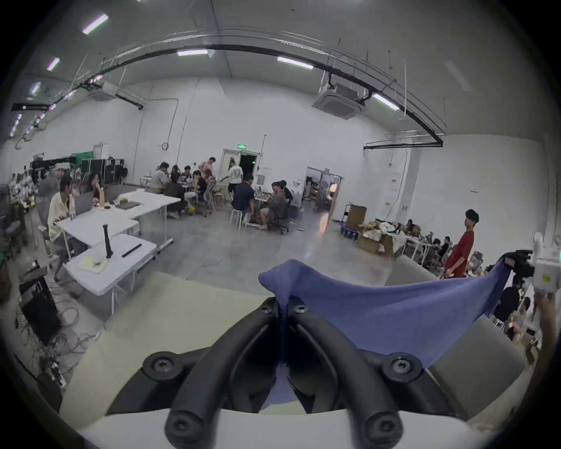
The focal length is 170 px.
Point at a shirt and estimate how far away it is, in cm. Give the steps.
Pixel: (244, 194)
Opposite edges: (241, 210), (246, 183)
Apparent size = √((246 − 241)² + (210 − 183)²) = 27 px
Real size ≈ 61.1 cm
Depth = focal length × real size ÷ apparent size = 170 × 61.1 ÷ 27 = 384.7 cm
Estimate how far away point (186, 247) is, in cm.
244.6
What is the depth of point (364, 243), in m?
4.412
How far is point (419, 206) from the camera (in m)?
5.630
